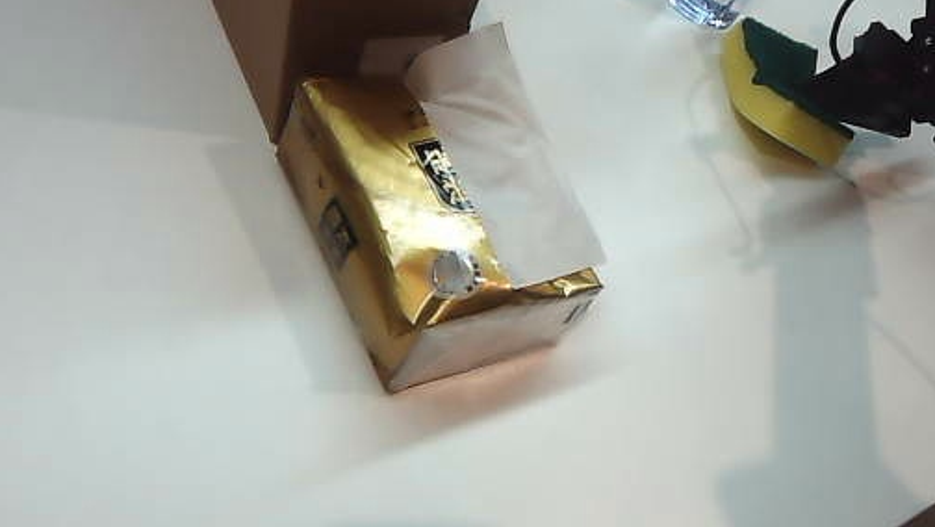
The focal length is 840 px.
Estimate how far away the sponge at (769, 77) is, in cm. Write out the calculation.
Physical size ≈ 10.7 cm
Endpoints: (722, 46), (852, 132)
Size in pixels = sqrt((852 - 722)^2 + (132 - 46)^2) = 156 px
Distance = focal length * physical size / size in pixels = 840 * 10.7 / 156 = 57.6 cm
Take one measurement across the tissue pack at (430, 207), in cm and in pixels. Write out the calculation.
Physical size ≈ 14.2 cm
Endpoints: (368, 78), (503, 357)
Size in pixels = sqrt((503 - 368)^2 + (357 - 78)^2) = 310 px
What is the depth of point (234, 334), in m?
0.367
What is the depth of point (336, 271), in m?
0.388
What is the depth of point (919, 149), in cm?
65.7
